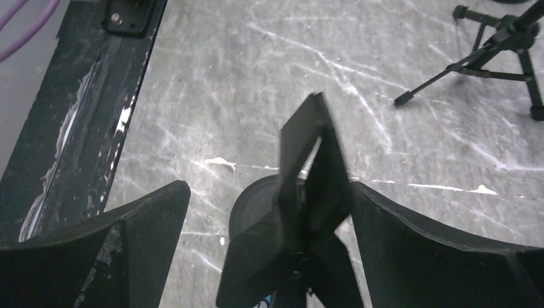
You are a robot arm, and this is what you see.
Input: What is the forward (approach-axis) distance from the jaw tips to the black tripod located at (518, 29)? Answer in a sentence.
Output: The black tripod located at (518, 29) is 18.6 cm ahead.
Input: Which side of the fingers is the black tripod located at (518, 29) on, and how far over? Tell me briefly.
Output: For the black tripod located at (518, 29): 24.2 cm right.
